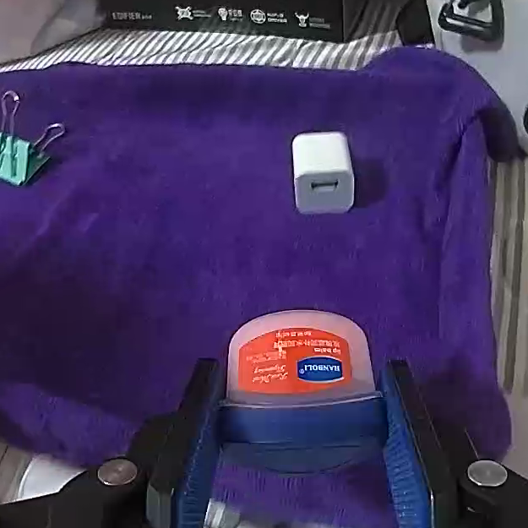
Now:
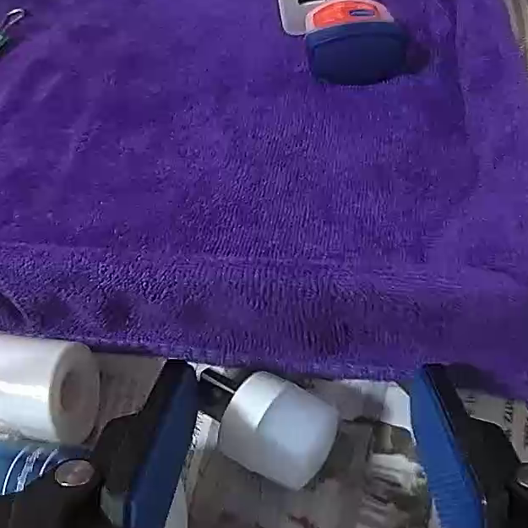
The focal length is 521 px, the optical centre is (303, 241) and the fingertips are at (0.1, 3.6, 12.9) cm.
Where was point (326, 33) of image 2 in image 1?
[333, 215]
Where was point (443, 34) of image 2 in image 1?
[436, 222]
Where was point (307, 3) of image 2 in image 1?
[319, 189]
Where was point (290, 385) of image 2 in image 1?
out of view
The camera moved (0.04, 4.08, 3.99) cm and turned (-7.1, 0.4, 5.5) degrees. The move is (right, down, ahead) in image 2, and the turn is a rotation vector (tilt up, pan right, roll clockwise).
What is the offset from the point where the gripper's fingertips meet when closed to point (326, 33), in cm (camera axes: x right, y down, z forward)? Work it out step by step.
Match in image 1: (333, 215)
Lens distortion: too large to triangulate
Estimated depth ~ 17.2 cm
Right of the camera ~ 0.8 cm
Down from the camera ~ -7.3 cm
Offset = (right, down, depth) - fingertips = (0.8, -7.3, 17.2) - (0.1, 3.6, 12.9) = (0.7, -10.9, 4.3) cm
Between the fingers? no
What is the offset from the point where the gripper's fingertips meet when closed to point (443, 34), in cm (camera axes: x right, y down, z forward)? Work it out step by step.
Match in image 1: (436, 222)
Lens distortion: too large to triangulate
Estimated depth ~ 19.0 cm
Right of the camera ~ 5.6 cm
Down from the camera ~ -8.2 cm
Offset = (right, down, depth) - fingertips = (5.6, -8.2, 19.0) - (0.1, 3.6, 12.9) = (5.5, -11.8, 6.1) cm
Between the fingers? no
